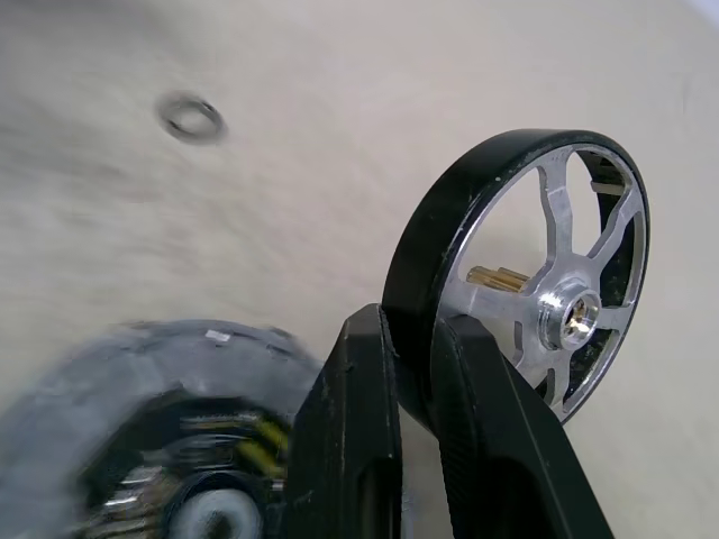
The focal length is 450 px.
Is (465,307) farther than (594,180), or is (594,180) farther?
(594,180)

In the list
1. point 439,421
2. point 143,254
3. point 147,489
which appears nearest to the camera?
point 439,421

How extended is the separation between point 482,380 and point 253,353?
2.77 inches

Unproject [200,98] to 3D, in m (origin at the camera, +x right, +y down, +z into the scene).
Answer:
(-0.061, -0.068, 0.173)

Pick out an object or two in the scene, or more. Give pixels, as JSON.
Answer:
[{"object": "spoked rotor", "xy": [528, 258]}]

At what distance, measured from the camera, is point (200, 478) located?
10.2 cm

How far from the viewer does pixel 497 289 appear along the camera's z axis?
10.3cm

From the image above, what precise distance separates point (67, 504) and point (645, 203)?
6.04 inches

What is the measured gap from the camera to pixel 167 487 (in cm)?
9.9

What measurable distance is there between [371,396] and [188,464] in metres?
0.061

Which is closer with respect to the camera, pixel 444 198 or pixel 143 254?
pixel 444 198

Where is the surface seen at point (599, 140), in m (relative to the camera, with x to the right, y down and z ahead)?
(0.054, -0.029, 0.098)

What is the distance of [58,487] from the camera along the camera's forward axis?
92mm

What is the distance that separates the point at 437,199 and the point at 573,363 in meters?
0.074

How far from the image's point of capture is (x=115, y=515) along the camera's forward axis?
3.69 inches

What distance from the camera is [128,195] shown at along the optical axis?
0.463ft

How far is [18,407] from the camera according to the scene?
0.318 feet

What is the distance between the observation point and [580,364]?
130 mm
